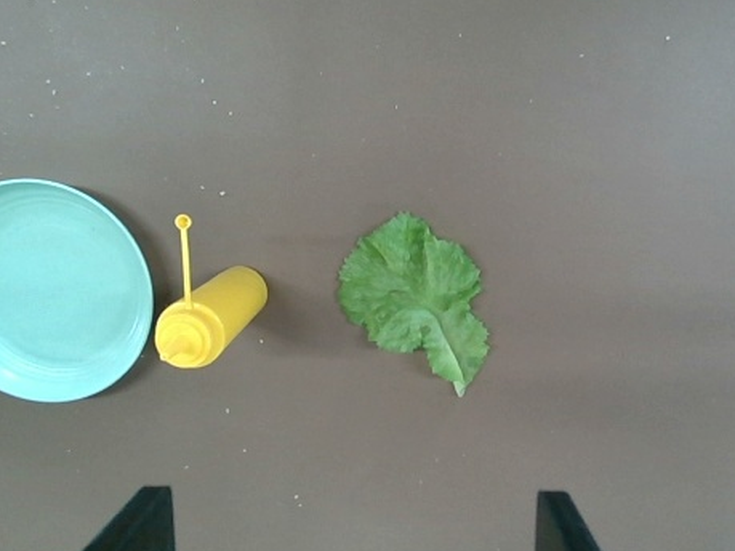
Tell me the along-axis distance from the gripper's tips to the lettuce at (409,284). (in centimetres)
Approx. 39 centimetres.

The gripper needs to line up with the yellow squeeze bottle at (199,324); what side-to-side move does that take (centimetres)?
Roughly 12 centimetres left.

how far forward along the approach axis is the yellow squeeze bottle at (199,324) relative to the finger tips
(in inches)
It's 10 inches.

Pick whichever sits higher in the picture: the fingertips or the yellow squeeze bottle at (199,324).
In the picture, the yellow squeeze bottle at (199,324) appears higher than the fingertips.

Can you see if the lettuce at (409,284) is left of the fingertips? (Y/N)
N

